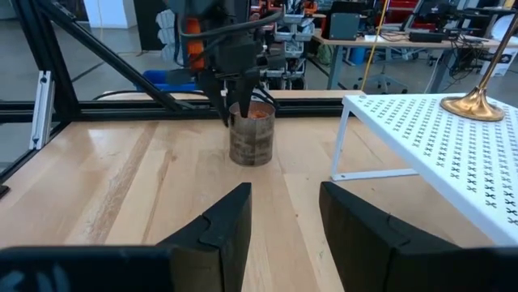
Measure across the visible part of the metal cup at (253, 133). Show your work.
True size ≈ 7.3 cm
Opposite edges: (229, 133), (273, 133)
Size in pixels = 273 - 229 = 44 px
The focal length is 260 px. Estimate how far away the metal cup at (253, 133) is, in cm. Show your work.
Distance from the camera = focal length × true size / size in pixels = 260 × 7.3 / 44 = 43.1 cm
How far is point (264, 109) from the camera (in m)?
0.454
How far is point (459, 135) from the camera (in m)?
0.270
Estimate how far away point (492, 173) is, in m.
0.213
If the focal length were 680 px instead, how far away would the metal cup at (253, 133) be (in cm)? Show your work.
Distance from the camera = focal length × true size / size in pixels = 680 × 7.3 / 44 = 112.8 cm
